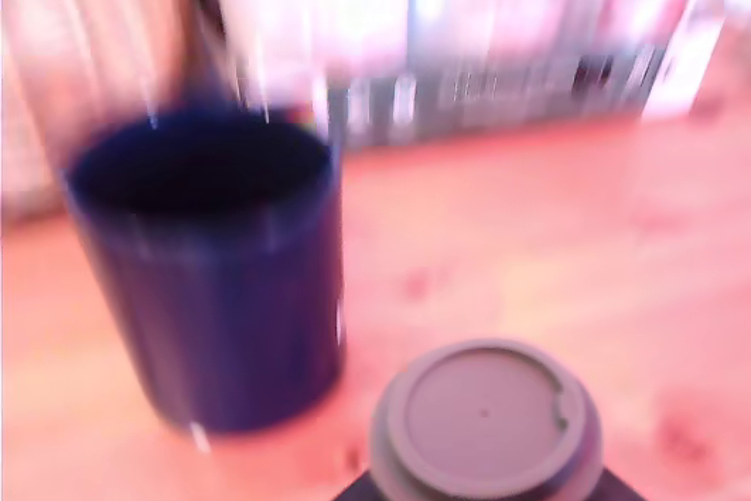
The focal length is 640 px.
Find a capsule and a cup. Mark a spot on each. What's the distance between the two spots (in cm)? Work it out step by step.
Capsule: at (487, 446), depth: about 9.2 cm
Cup: at (214, 268), depth: about 17.7 cm
Gap across the image: about 7.6 cm
Depth gap = 17.7 - 9.2 = 8.5 cm
Straight-line distance = sqrt(gap across the image^2 + depth gap^2) = sqrt(7.6^2 + 8.5^2) = 11.4 cm
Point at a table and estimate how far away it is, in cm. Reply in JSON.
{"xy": [737, 320], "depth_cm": 30.9}
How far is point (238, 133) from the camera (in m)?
0.230
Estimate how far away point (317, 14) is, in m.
0.307
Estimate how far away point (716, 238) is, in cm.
35.3
